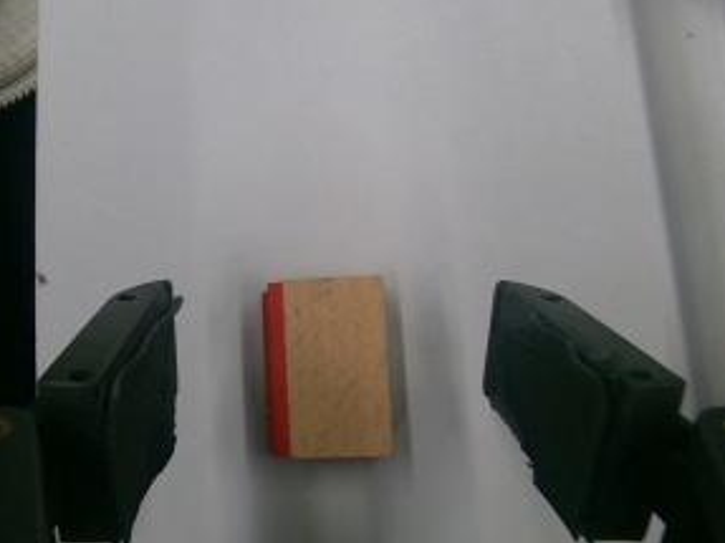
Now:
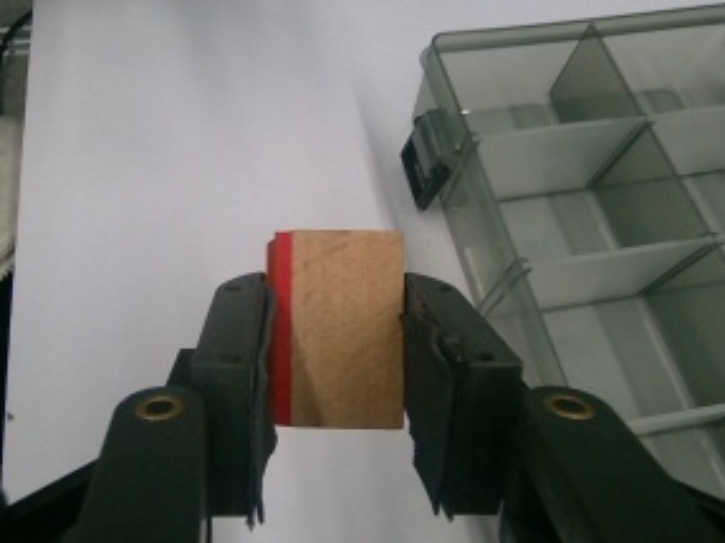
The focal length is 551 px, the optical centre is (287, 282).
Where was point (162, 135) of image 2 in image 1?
out of view
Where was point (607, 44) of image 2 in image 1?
out of view
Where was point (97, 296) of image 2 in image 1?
[150, 113]
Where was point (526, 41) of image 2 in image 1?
out of view
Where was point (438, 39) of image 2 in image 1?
out of view
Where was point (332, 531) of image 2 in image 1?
[477, 477]
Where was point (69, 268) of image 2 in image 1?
[110, 69]
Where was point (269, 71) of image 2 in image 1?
out of view
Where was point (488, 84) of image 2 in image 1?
out of view
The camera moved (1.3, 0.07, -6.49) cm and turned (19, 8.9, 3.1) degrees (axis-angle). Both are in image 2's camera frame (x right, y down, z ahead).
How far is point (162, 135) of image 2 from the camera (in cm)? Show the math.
Match in image 1: out of view, so can't triangulate
Depth ≈ 23.1 cm
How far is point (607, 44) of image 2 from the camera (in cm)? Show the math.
Match in image 1: out of view, so can't triangulate
Depth ≈ 21.2 cm
